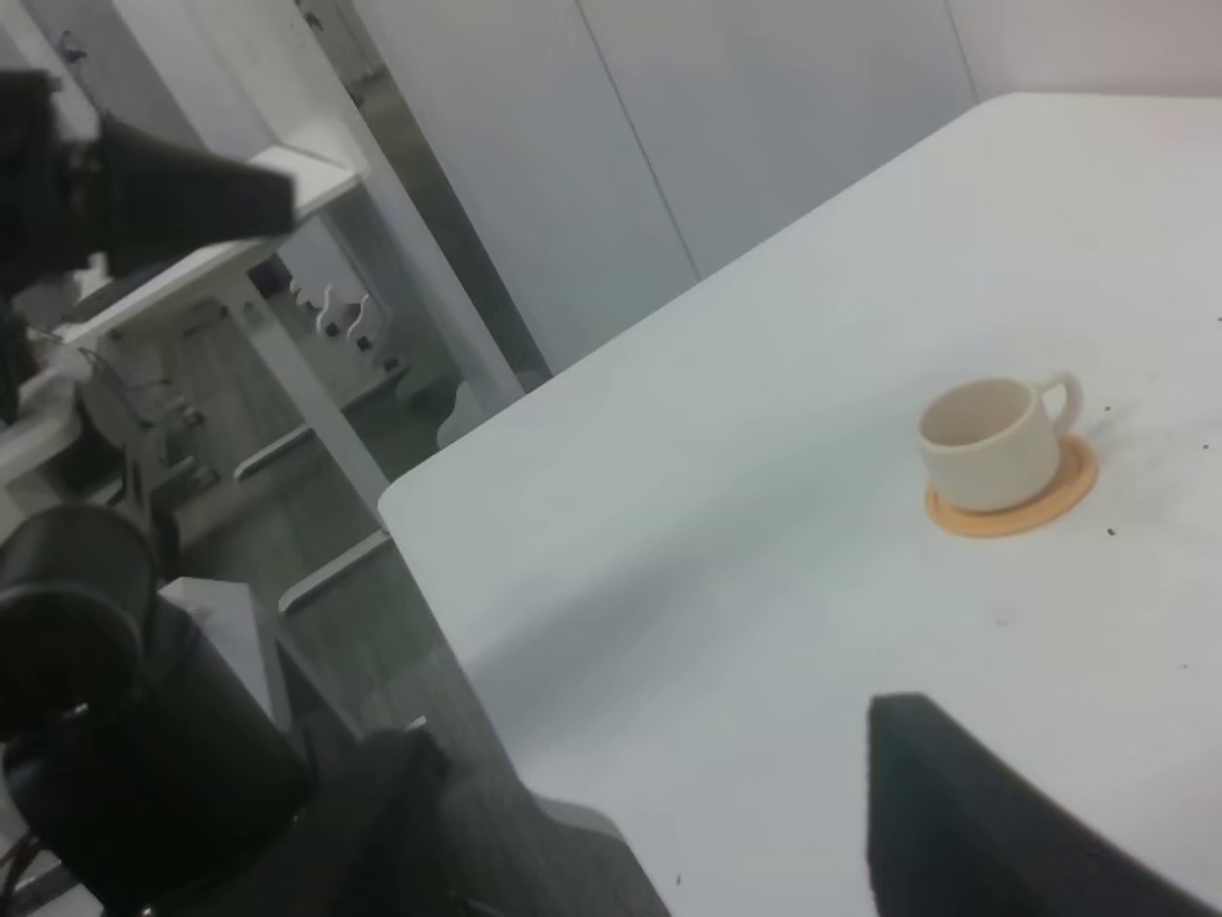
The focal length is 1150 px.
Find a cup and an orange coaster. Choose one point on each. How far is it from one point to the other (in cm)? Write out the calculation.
Cup: pixel (990, 438), depth ~ 46.3 cm
Orange coaster: pixel (1075, 478), depth ~ 48.3 cm
Offset in the image plane ~ 4.5 cm
Depth offset = 48.3 - 46.3 = 2.0 cm
Total distance = sqrt(offset in the image plane**2 + depth offset**2) = sqrt(4.5**2 + 2.0**2) = 4.9 cm
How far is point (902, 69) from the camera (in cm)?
94.5
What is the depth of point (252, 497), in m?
2.727
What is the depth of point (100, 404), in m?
2.146
